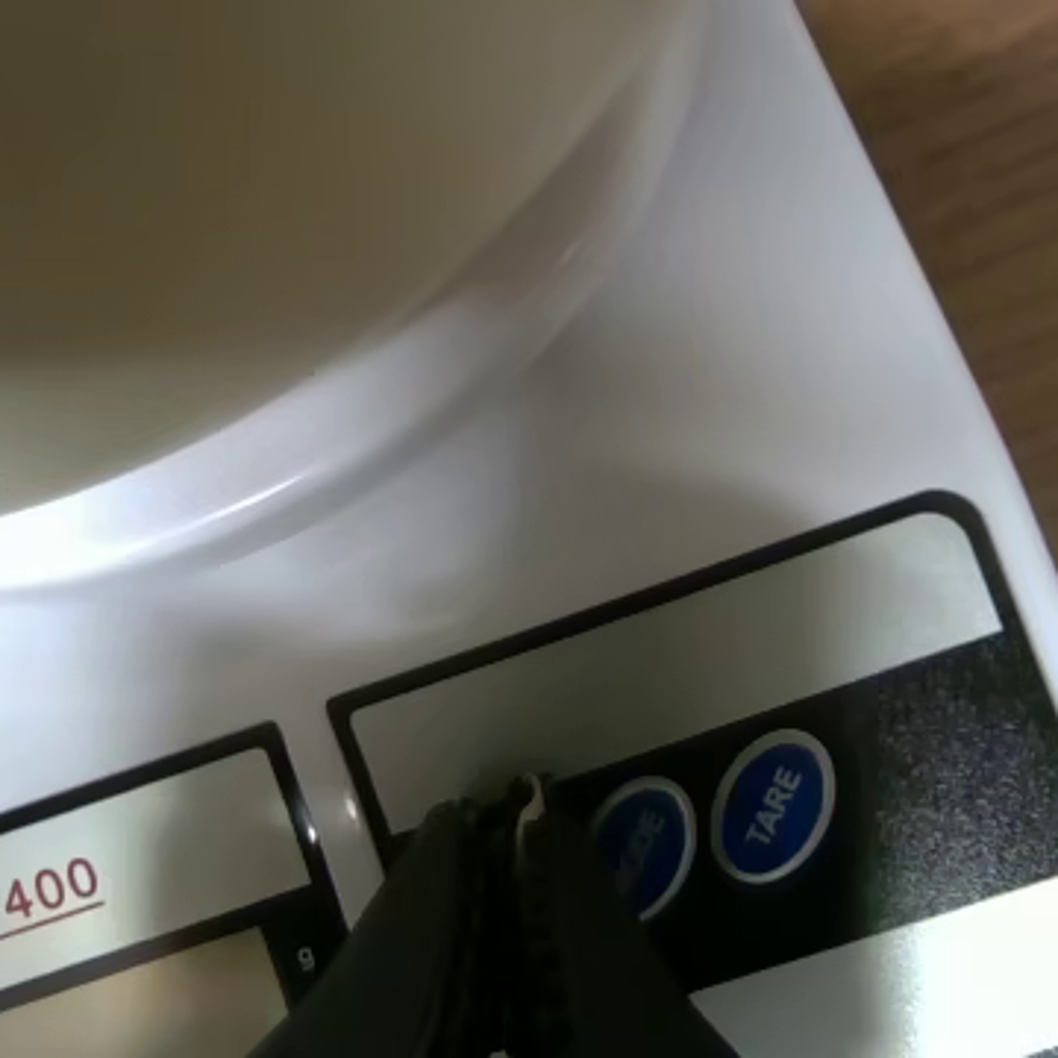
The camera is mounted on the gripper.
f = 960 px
For my lab report, what is the width of the blue TARE button at (774, 806)? A rough figure will do.
=> roughly 0.01 m
Estimate how far the blue TARE button at (774, 806) lies from the scale at (22, 818) in the physical scene. A rough figure will do.
=> roughly 0.08 m
Please tell me the depth of the blue TARE button at (774, 806) as seen from the camera. A rough figure will do.
=> roughly 0.09 m
